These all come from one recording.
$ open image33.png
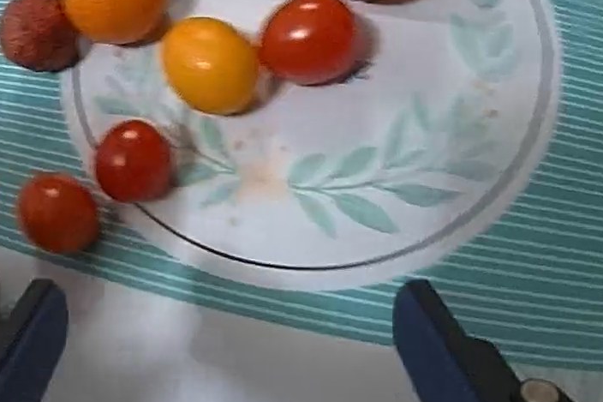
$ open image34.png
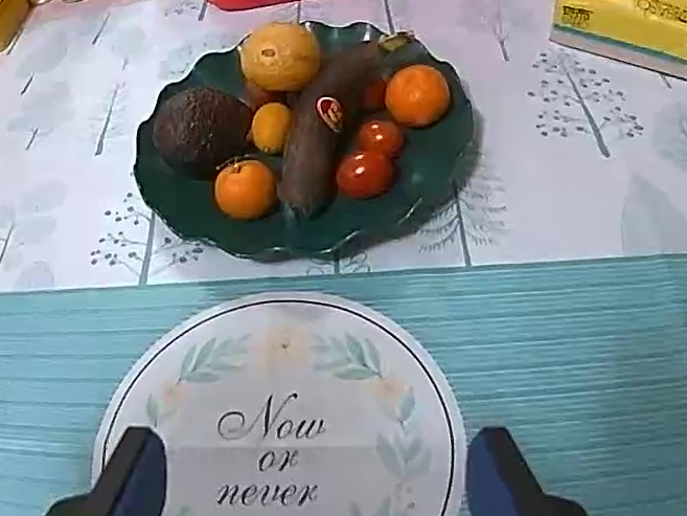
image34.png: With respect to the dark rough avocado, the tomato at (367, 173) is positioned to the right in the frame.
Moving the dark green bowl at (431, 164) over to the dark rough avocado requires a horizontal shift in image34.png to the left.
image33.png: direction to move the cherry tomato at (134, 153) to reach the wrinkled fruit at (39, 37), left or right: left
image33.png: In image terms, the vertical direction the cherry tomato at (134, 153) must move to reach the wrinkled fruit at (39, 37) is up.
